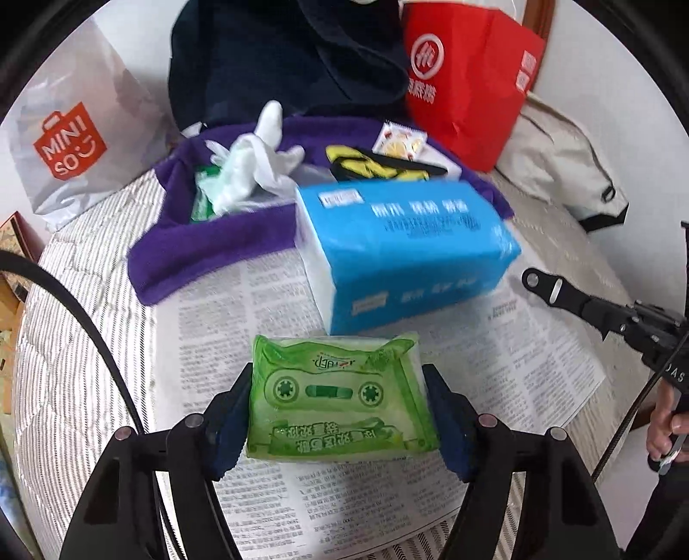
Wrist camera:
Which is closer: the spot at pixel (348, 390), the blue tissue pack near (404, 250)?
spot at pixel (348, 390)
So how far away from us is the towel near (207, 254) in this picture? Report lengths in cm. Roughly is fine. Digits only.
18
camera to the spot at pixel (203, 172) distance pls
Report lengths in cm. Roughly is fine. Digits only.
25
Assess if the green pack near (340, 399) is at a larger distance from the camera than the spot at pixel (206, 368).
no
